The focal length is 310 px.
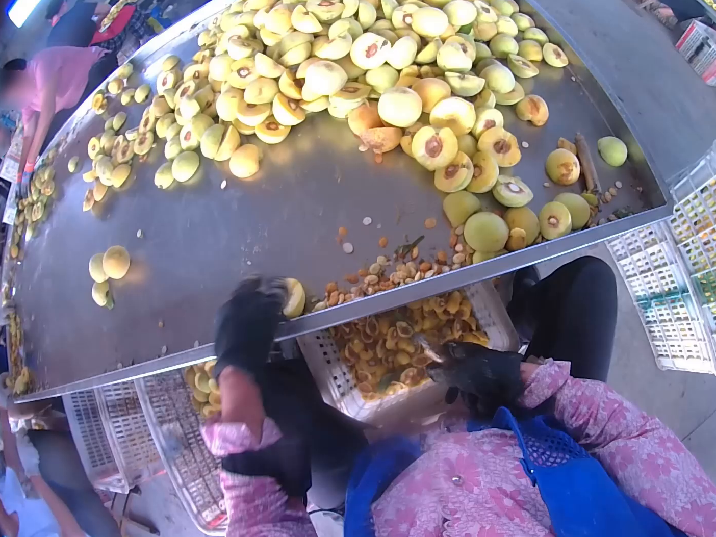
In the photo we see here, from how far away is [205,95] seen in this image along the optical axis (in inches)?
20.43

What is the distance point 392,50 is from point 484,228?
32.0 centimetres

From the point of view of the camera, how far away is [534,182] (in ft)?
1.359

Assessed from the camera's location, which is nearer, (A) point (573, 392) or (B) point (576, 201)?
(A) point (573, 392)

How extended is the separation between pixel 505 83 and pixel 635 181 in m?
0.291

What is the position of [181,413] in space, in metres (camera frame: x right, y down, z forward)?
(-0.518, 0.394, 0.717)

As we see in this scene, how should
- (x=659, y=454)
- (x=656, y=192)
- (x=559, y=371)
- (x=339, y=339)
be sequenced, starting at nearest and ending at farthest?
1. (x=659, y=454)
2. (x=559, y=371)
3. (x=656, y=192)
4. (x=339, y=339)

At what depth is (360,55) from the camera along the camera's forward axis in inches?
16.17

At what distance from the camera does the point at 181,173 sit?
1.705 feet

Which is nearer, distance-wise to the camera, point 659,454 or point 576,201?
point 659,454

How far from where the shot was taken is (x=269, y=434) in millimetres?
298

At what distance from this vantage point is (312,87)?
0.417 metres

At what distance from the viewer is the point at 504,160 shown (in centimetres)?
39.8

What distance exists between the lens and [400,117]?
396 millimetres

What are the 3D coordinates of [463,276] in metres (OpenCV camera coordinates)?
(0.126, 0.010, 0.362)

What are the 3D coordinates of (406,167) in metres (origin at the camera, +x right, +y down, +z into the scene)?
(0.073, -0.160, 0.471)

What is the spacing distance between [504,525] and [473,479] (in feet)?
0.211

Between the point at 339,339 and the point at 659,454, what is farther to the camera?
the point at 339,339

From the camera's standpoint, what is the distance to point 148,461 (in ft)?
2.468

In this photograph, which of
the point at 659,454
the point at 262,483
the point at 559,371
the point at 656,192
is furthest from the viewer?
the point at 656,192

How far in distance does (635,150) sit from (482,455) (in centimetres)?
53.7

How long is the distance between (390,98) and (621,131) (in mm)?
416

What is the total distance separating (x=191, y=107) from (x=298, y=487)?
2.140ft
